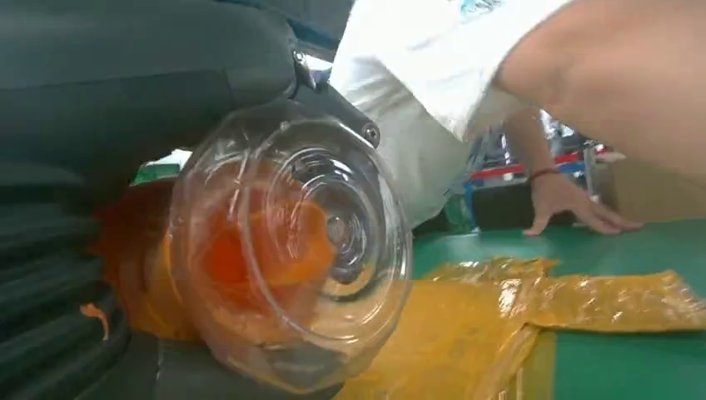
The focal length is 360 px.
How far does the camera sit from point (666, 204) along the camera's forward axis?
0.581 meters

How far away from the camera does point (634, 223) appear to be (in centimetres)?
57.0

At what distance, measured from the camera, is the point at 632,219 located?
23.98 inches

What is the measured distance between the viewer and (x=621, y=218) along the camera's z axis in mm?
589

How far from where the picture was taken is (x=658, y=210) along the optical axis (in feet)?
1.929

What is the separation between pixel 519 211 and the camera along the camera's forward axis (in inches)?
29.43
